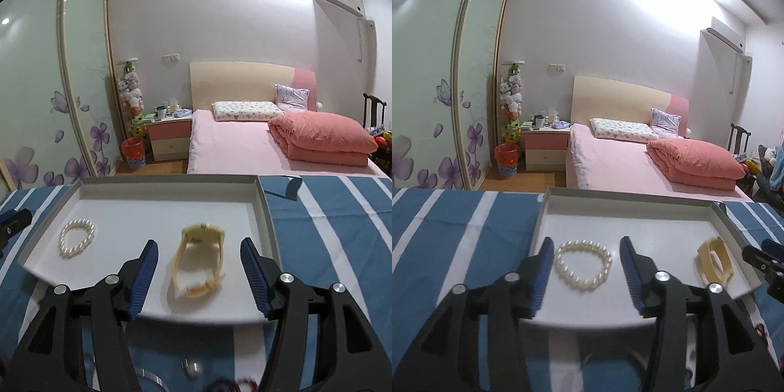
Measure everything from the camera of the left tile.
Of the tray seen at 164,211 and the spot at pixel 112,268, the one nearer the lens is the spot at pixel 112,268.
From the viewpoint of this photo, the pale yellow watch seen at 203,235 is 198 millimeters away.
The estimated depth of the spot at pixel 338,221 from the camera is 225 millimeters.
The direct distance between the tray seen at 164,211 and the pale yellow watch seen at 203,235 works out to 99 millimeters.
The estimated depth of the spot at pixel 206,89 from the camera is 1766 millimeters.
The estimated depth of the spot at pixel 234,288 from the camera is 173 millimeters.
